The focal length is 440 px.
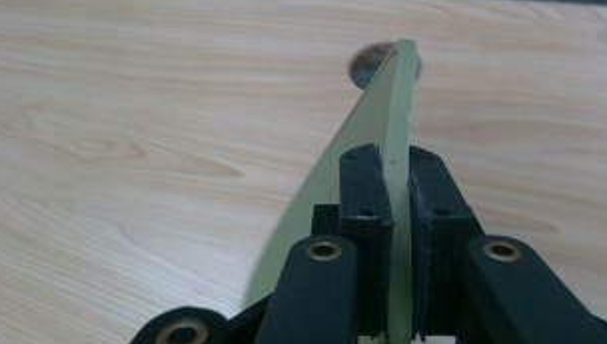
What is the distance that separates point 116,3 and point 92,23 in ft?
0.097

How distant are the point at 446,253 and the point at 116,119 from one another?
0.962ft

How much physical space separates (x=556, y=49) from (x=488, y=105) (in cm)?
6.8

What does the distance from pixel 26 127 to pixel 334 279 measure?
341 millimetres

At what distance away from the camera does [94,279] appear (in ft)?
0.818

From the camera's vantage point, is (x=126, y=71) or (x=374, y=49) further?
(x=126, y=71)

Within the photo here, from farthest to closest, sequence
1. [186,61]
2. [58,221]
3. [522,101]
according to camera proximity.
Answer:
[186,61] > [58,221] > [522,101]

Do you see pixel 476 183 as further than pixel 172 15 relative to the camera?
No

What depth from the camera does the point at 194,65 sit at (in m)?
0.334

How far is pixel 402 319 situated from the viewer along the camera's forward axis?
8.1 cm

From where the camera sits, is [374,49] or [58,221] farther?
[374,49]

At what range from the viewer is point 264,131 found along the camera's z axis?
0.282 meters

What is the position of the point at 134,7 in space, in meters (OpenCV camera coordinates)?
(-0.149, -0.147, 0.397)

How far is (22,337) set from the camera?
0.240 meters

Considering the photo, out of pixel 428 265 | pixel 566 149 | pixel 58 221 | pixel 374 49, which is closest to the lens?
pixel 428 265

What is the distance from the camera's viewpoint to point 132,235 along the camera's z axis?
26.0 cm

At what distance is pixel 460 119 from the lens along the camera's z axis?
25.3cm

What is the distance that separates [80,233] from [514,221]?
24.3 cm

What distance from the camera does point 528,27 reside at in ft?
0.927

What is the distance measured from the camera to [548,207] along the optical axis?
0.693 ft

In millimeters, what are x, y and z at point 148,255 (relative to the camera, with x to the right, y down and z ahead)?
(-84, 45, 250)

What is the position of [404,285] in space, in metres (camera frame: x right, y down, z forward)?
(0.019, 0.021, 0.082)

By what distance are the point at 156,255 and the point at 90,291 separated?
0.122ft
